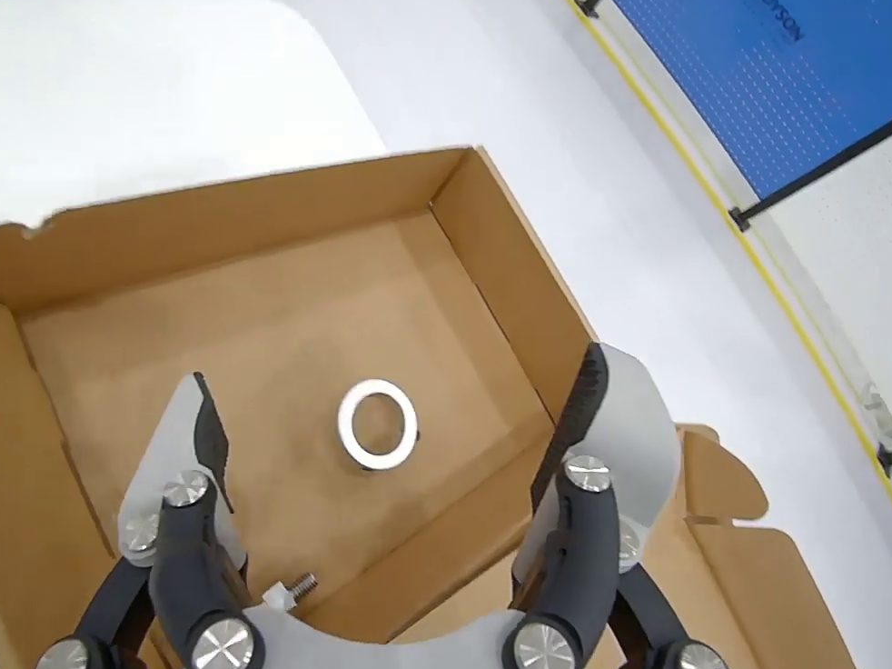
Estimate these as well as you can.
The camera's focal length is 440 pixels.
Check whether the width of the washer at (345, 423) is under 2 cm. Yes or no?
No.
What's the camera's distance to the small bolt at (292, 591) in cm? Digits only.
22.2
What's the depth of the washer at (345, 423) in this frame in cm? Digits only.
25.7
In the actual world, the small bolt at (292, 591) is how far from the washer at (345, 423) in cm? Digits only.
8.9
